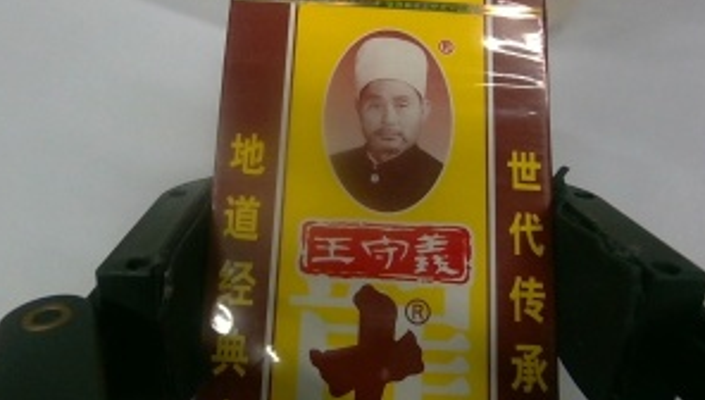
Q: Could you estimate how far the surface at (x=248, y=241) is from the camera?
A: 84 mm
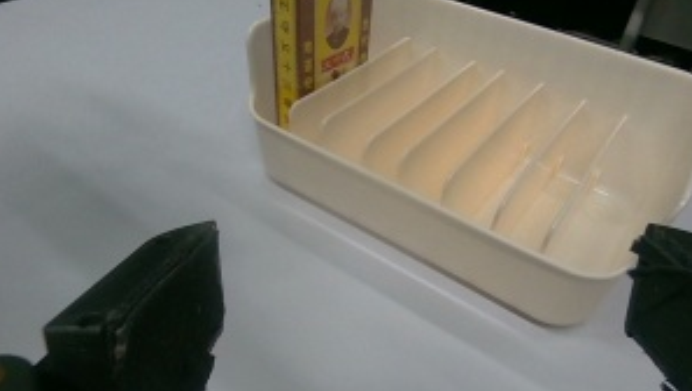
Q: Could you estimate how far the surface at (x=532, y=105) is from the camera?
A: 311 mm
